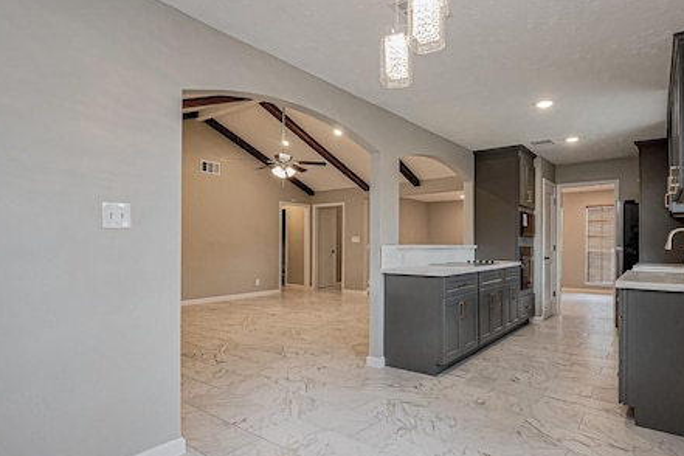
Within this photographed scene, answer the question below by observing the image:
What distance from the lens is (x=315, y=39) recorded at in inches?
104

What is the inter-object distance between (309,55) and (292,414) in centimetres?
243

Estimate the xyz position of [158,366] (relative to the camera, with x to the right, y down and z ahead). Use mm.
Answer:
(-956, 740, 2244)

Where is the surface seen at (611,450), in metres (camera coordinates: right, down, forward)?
(1.48, 1.22, 2.07)

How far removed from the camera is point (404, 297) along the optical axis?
12.1ft

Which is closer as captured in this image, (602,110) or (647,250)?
(602,110)

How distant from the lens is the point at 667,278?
2693 millimetres

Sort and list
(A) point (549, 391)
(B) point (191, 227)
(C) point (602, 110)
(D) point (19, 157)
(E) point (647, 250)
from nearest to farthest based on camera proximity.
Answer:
(D) point (19, 157) → (A) point (549, 391) → (C) point (602, 110) → (E) point (647, 250) → (B) point (191, 227)

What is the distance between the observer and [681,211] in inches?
158

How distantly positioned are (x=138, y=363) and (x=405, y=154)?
3.08 metres

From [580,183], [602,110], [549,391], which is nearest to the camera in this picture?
[549,391]

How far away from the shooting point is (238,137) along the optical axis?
28.4 feet

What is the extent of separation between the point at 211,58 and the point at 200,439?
7.36 ft

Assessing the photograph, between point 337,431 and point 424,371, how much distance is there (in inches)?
51.1

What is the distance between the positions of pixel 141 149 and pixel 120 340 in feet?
3.16

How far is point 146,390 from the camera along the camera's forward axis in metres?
2.19

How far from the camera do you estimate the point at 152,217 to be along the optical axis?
88.2 inches

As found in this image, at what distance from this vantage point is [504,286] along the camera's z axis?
15.4ft

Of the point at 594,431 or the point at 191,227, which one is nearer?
the point at 594,431

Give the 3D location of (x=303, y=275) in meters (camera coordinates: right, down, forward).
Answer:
(-0.94, 1.23, 10.64)

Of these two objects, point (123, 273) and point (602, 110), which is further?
point (602, 110)

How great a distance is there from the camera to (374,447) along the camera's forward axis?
7.31 feet

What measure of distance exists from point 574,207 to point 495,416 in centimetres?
831
